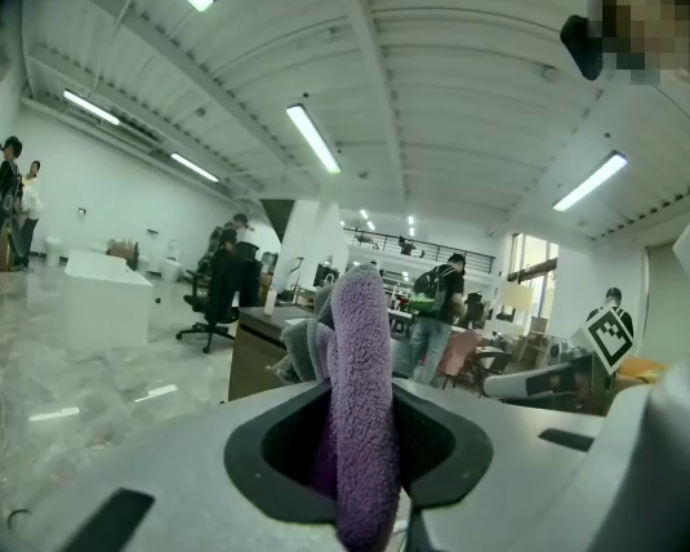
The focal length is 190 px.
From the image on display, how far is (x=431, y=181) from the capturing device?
9.205 ft

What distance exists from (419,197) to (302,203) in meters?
2.67

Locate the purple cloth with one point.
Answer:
(360, 404)

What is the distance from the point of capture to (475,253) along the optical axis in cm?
634.2

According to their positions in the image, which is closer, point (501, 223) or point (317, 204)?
point (501, 223)

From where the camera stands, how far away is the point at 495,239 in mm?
6084

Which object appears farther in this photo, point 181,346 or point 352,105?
point 352,105

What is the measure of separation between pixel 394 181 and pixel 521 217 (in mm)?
2344

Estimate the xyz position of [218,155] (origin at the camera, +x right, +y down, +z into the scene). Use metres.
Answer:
(-2.683, -2.580, 3.393)

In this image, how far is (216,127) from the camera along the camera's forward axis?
2471 mm

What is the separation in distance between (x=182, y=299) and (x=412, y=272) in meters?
6.36

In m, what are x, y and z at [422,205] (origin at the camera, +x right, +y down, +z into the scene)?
(1.412, -1.301, 3.344)

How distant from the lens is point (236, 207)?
5.29 m

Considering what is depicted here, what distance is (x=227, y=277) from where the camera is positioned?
168.9 centimetres

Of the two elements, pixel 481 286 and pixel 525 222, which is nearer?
pixel 525 222

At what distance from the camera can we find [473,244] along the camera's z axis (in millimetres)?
6320

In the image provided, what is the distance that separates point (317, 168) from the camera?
3.41 meters

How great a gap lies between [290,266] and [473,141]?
4.09 metres
